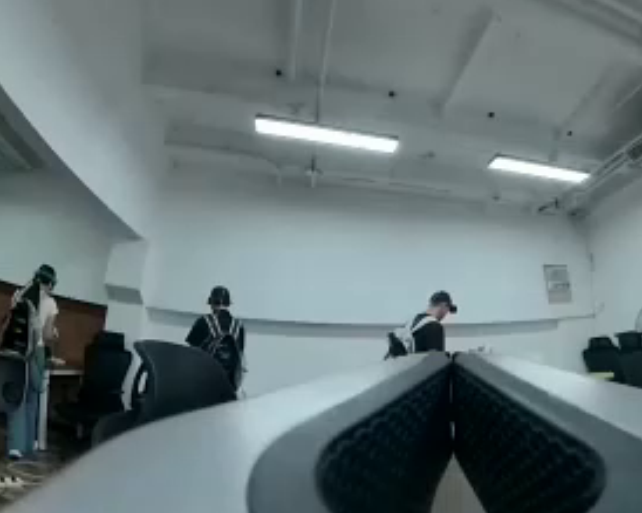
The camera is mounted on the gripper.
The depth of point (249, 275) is 428 centimeters.
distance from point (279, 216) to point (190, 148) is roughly 128 centimeters
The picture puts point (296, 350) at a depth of 420 centimeters.
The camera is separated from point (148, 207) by 406 centimeters.
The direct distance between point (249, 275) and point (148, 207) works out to 134 centimeters.
